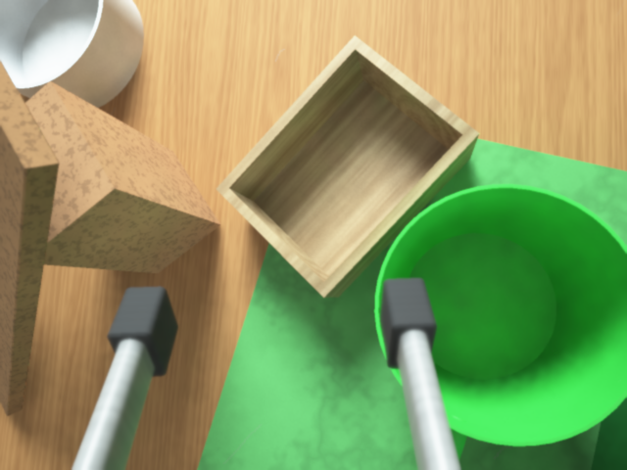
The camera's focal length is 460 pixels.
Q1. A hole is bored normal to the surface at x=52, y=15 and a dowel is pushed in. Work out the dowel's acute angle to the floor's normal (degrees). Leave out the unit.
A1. 0

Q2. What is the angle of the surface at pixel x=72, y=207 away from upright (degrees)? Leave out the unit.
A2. 90

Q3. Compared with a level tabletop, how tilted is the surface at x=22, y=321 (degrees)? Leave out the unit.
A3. 90

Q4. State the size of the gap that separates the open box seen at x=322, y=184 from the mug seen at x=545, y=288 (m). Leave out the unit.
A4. 0.011

